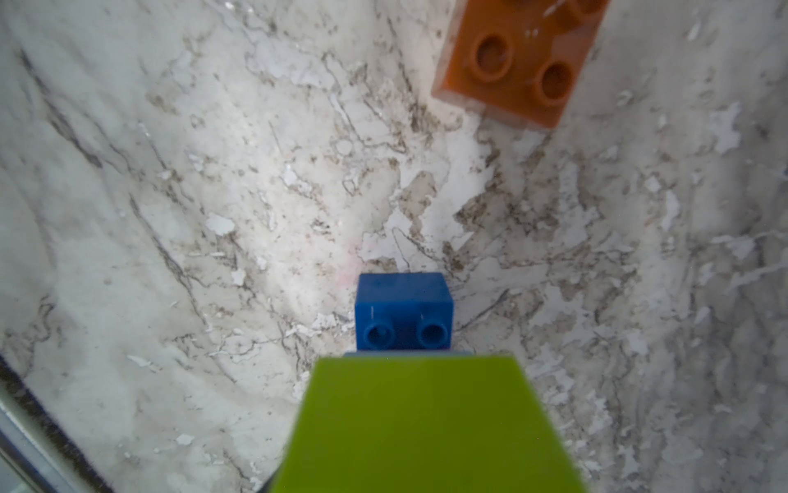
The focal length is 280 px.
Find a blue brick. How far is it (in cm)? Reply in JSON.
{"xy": [403, 303], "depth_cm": 8.9}
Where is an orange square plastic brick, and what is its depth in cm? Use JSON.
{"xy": [518, 45], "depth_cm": 6.4}
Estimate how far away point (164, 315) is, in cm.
10.4
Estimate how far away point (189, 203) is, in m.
0.091
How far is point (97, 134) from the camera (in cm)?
8.3
